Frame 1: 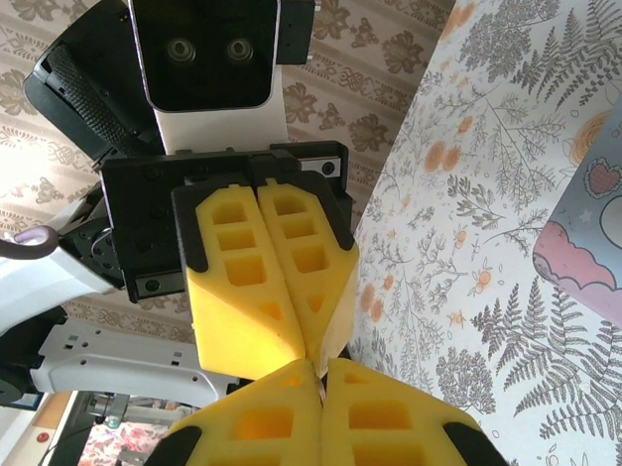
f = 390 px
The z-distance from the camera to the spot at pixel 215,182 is 13.2 cm.
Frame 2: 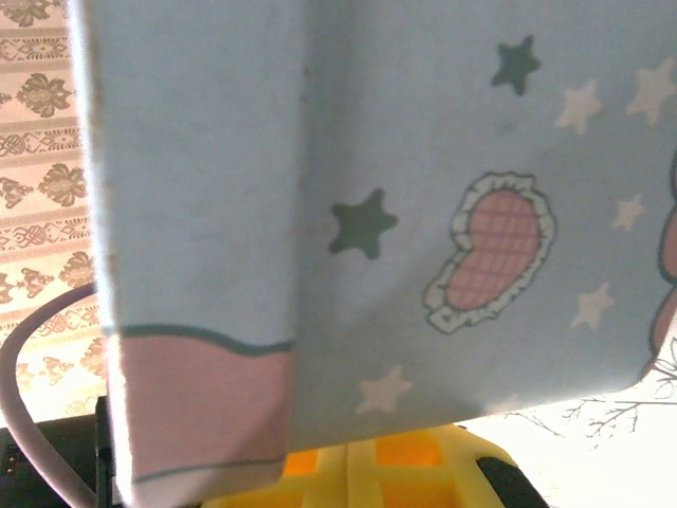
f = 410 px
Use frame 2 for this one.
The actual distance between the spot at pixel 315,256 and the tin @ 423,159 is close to 1.6 cm.
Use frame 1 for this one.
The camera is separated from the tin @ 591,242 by 16.0 cm.
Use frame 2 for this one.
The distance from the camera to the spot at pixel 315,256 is 4.6 cm.
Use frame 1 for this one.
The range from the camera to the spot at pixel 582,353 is 22.4 cm.
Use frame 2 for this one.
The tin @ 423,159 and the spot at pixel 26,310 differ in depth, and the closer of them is the tin @ 423,159.
